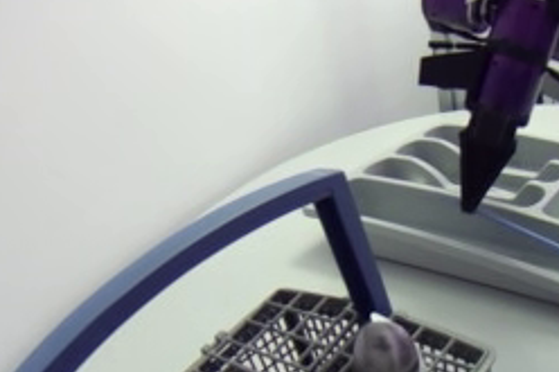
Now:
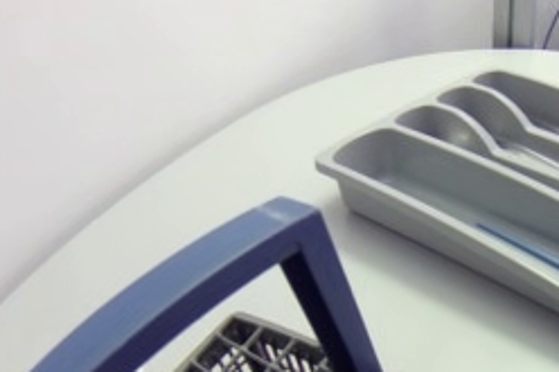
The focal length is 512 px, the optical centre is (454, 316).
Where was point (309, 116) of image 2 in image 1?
hidden
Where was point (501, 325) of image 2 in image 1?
[464, 305]
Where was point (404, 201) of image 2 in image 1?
[376, 222]
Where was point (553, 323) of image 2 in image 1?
[506, 297]
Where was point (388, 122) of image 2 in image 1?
[358, 173]
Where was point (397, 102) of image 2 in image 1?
[364, 159]
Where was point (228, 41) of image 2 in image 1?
[214, 126]
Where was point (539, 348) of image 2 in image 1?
[497, 315]
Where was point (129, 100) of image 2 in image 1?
[135, 178]
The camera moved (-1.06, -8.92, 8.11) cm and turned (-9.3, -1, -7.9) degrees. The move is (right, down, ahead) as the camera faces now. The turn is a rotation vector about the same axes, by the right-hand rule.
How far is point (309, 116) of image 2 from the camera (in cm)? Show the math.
In image 1: hidden, so can't triangulate
Depth by eye ≈ 61.7 cm
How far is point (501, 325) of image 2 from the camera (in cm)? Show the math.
In image 1: (464, 305)
Lens distortion: small
Corrected for the turn = (464, 305) rotated by (9.3, 1, 7.9) degrees = (480, 223)
Parallax in y = 223 - 325 = -102 px
Pixels from centre = 223 - 316 = -93 px
Depth = (focal length × move down - pixels from centre × move ahead) / parallax = (512 × (-8.92) - (-93) × 8.11) / (-102) = (-4567.04 - (-754.23)) / (-102) = -3812.81 / (-102) = 37.4 cm
